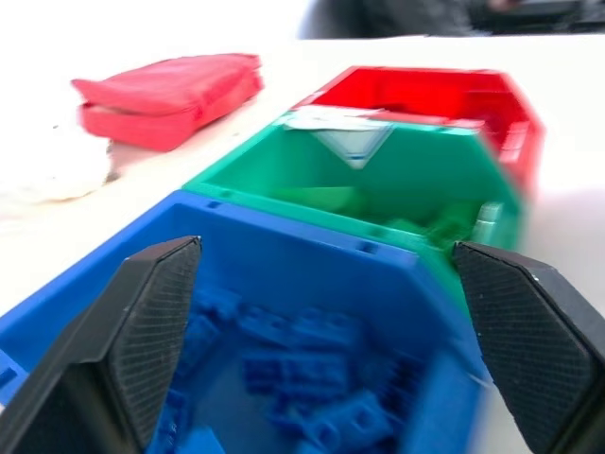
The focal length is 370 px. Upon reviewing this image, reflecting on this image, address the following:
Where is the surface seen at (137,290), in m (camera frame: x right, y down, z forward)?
(-0.029, 0.011, 0.066)

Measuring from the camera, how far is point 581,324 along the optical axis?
6.0 cm

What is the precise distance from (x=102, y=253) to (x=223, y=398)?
0.317 feet

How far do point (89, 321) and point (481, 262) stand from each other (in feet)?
0.270

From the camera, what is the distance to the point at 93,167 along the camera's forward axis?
377mm

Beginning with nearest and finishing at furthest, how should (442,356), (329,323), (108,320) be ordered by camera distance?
1. (108,320)
2. (442,356)
3. (329,323)

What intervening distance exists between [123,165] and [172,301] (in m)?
0.432

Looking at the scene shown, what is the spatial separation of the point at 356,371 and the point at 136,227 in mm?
135

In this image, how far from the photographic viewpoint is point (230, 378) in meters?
0.199

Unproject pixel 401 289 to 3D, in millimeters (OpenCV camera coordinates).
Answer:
(41, 25, 153)

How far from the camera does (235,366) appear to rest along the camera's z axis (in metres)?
0.204

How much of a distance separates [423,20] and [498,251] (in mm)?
1041

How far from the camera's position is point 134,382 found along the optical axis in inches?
2.45

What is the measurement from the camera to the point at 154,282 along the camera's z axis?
0.071 m

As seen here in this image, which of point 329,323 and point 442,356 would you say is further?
point 329,323

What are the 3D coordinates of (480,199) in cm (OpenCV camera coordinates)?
(11.6, -1.9, 24.1)

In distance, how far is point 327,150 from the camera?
0.278 meters

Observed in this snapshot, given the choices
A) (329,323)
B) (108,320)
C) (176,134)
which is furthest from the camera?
(176,134)

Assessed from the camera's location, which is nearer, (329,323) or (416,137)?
(329,323)

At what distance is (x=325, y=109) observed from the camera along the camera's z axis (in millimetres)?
282

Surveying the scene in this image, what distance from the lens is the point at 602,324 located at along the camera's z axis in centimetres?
6.1

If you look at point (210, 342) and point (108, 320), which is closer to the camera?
point (108, 320)

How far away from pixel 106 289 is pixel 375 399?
5.20 inches
